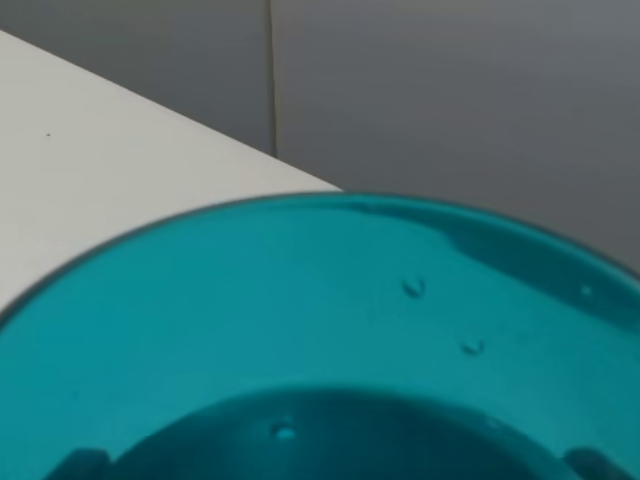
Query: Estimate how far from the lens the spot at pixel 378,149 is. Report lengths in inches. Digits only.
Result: 18.1
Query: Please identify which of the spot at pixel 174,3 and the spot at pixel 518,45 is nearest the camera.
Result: spot at pixel 518,45
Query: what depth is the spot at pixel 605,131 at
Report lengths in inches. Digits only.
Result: 14.8
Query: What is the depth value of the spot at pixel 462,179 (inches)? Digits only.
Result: 17.2
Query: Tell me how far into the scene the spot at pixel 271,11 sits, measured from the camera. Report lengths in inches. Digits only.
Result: 18.1
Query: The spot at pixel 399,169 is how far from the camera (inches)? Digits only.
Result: 18.0
